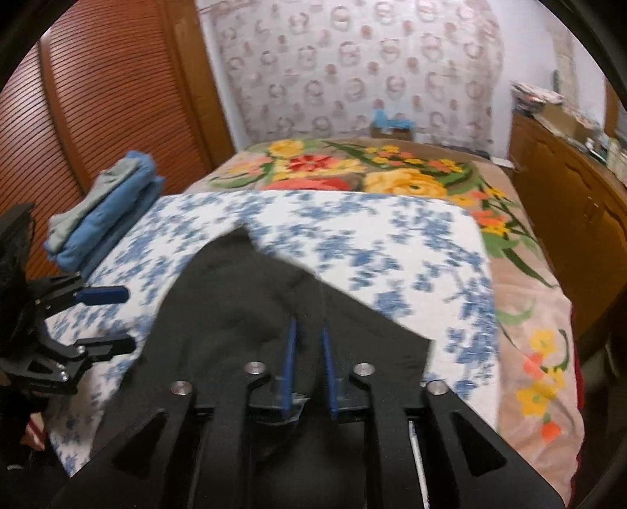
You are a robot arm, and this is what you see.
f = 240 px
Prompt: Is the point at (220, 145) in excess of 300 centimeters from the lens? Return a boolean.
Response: false

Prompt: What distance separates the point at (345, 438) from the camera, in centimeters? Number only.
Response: 11.2

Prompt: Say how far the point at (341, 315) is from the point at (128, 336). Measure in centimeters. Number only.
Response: 16.5

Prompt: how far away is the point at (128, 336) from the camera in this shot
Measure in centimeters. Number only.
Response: 13.8

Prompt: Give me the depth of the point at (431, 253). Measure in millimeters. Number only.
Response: 205

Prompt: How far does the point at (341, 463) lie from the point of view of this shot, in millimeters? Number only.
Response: 101

